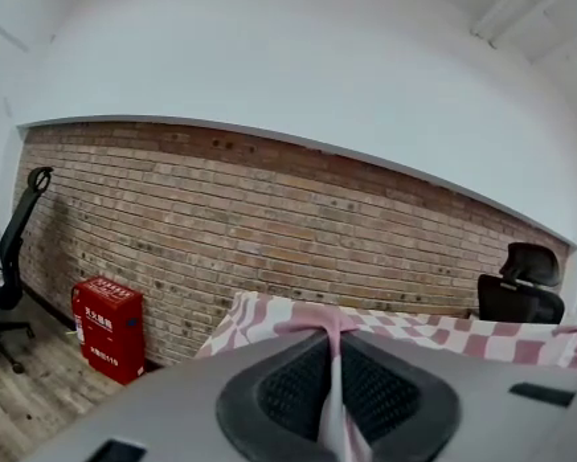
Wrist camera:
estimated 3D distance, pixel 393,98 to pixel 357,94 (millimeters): 188
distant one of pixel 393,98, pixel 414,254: pixel 414,254
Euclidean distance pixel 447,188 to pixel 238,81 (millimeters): 1199
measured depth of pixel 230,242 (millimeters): 988
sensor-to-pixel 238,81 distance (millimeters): 828
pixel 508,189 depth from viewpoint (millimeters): 750
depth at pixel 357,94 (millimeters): 796
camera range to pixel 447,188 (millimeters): 847
